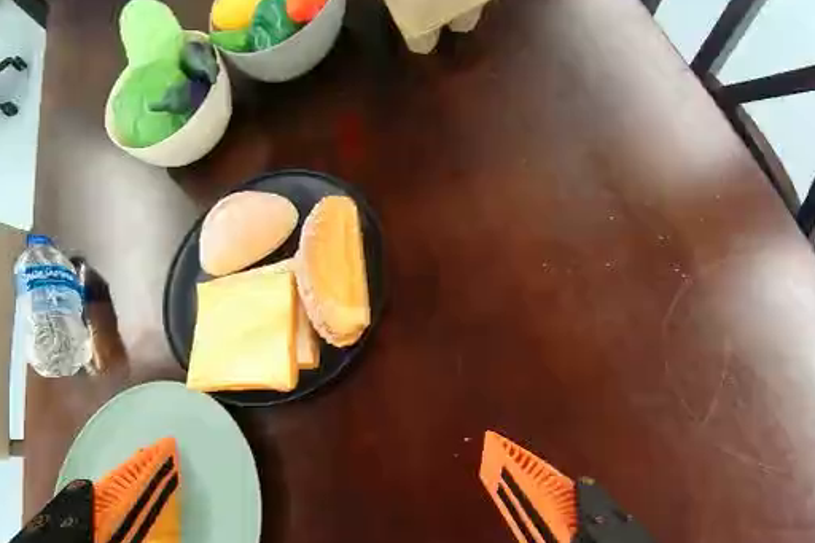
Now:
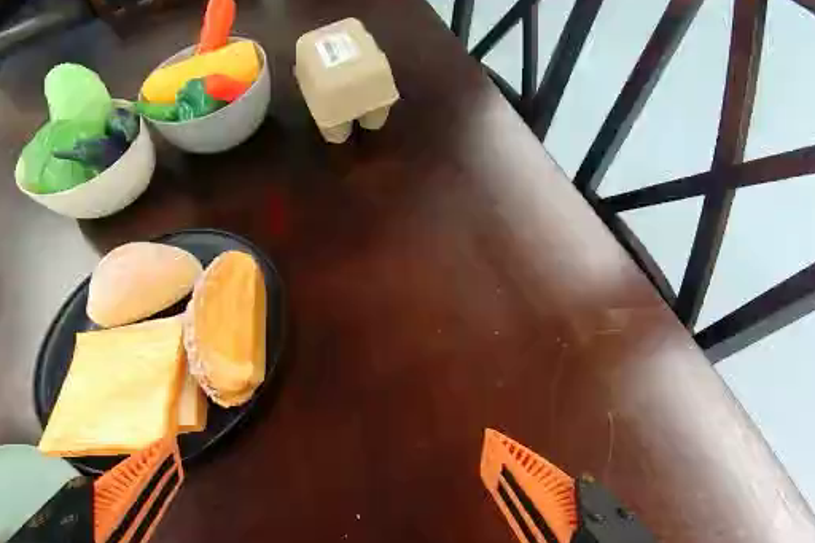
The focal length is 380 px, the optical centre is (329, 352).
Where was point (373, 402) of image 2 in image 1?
[476, 337]
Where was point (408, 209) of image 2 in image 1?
[508, 128]
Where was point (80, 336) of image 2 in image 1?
[200, 287]
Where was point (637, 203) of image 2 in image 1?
[765, 92]
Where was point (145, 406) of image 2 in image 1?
[269, 348]
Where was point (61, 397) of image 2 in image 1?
[195, 341]
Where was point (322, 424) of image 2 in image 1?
[427, 358]
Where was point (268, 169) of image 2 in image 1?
[349, 93]
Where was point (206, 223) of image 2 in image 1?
[294, 162]
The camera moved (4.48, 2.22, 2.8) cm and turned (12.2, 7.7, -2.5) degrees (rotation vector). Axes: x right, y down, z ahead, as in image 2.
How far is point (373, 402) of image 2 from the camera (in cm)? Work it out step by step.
Same point in image 1: (476, 337)
Lens distortion: small
With the camera's turn undone = (476, 337) rotated by (-12.2, -7.7, 2.5) degrees = (420, 423)
Disparity in x = 420 − 373 = 47 px
Pixels from centre = 420 − 329 = 91 px
Depth = (focal length × move right − pixels from centre × move ahead) ÷ disparity = (380 × 4.48 − 91 × 2.8) ÷ 47 = (1702.4 − 254.8) ÷ 47 = 1447.6 ÷ 47 = 30.8 cm
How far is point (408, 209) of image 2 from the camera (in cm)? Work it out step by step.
Same point in image 1: (508, 128)
Lens distortion: small
With the camera's turn undone = (508, 128) rotated by (-12.2, -7.7, 2.5) degrees = (443, 240)
Disparity in x = 443 − 408 = 35 px
Pixels from centre = 443 − 329 = 114 px
Depth = (focal length × move right − pixels from centre × move ahead) ÷ disparity = (380 × 4.48 − 114 × 2.8) ÷ 35 = (1702.4 − 319.2) ÷ 35 = 1383.2 ÷ 35 = 39.5 cm
